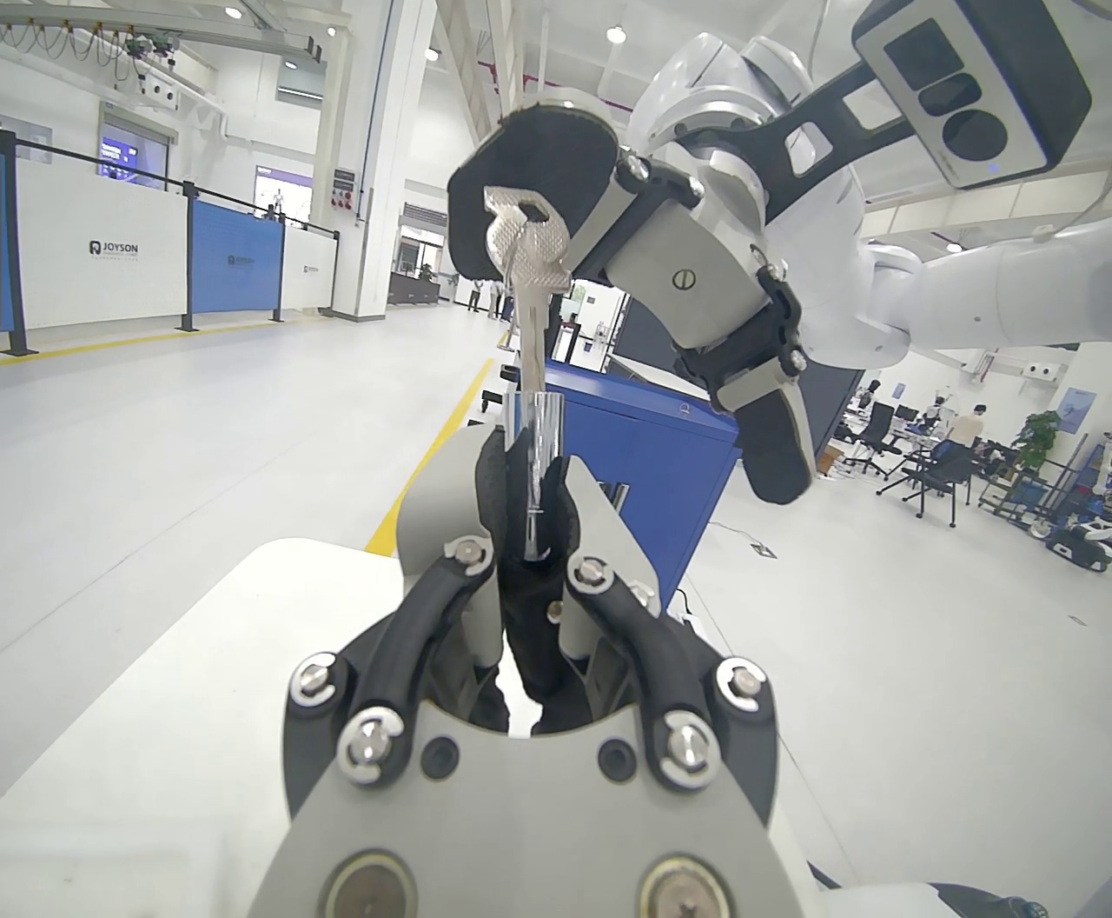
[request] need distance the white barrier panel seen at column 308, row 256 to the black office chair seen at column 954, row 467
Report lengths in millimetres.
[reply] About 7424 mm
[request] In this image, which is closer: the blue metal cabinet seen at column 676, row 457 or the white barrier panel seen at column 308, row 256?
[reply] The blue metal cabinet
